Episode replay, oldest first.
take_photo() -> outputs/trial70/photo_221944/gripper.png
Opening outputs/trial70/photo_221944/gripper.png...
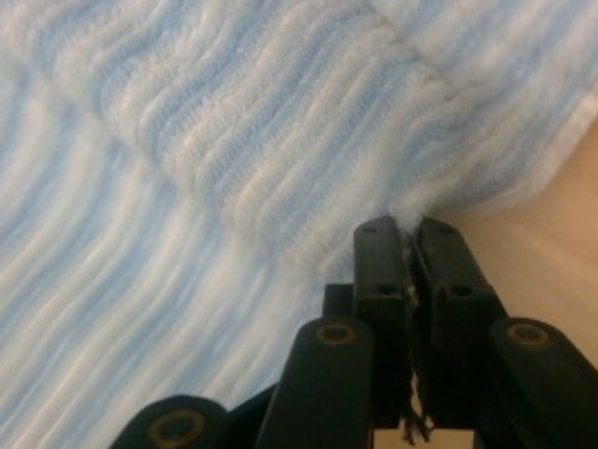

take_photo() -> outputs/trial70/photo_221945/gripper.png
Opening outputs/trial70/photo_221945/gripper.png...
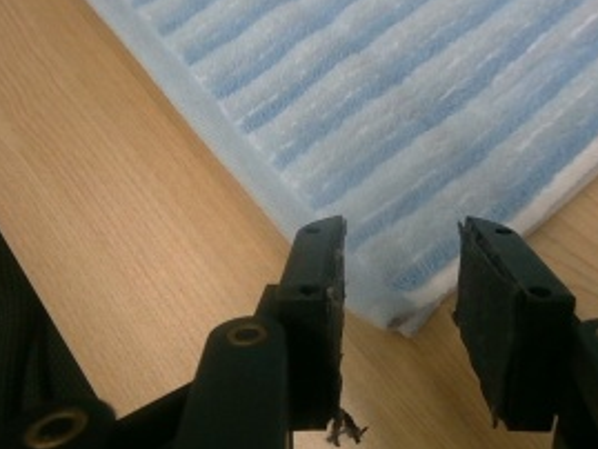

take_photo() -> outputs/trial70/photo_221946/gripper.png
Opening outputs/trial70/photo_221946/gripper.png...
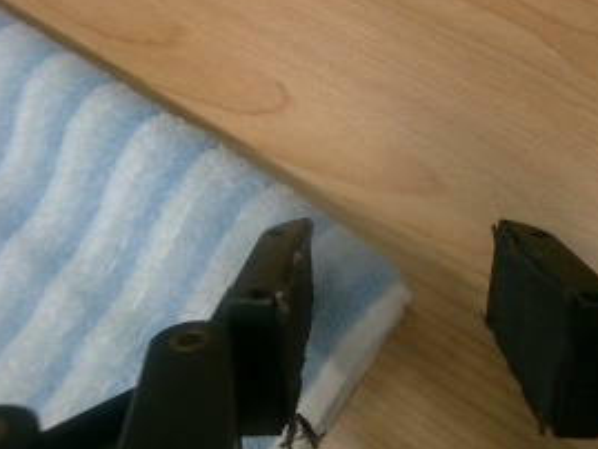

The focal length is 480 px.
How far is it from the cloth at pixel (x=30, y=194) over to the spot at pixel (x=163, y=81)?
Approximately 0.052 m.

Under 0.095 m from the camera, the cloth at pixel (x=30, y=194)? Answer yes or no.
No.

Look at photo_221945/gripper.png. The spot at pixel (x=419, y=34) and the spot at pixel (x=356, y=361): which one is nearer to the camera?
The spot at pixel (x=356, y=361).

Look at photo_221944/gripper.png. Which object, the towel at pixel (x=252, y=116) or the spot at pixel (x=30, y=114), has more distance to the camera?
The spot at pixel (x=30, y=114).

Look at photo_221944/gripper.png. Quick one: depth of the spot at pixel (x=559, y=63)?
Approximately 0.156 m.

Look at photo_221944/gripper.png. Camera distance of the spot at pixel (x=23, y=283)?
Approximately 0.157 m.

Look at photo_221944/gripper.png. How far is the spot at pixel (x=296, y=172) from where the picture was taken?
Approximately 0.137 m.

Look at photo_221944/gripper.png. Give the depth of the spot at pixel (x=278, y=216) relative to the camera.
Approximately 0.139 m.

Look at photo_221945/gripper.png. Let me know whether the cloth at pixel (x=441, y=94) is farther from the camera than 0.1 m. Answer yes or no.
Yes.

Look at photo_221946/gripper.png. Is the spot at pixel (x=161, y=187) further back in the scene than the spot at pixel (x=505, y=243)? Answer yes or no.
Yes.

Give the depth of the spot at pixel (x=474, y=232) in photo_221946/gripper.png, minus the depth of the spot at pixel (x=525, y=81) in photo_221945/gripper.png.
-0.036 m.

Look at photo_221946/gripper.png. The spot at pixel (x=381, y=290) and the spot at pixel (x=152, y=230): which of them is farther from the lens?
The spot at pixel (x=152, y=230).

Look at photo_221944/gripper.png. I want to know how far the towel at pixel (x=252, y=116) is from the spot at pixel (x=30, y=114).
Approximately 0.081 m.

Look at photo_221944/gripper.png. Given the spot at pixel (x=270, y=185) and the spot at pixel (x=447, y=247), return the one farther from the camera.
The spot at pixel (x=270, y=185).

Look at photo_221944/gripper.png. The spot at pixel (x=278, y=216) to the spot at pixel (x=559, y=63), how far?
Approximately 0.109 m.

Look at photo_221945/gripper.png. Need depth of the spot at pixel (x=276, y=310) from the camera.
Approximately 0.076 m.

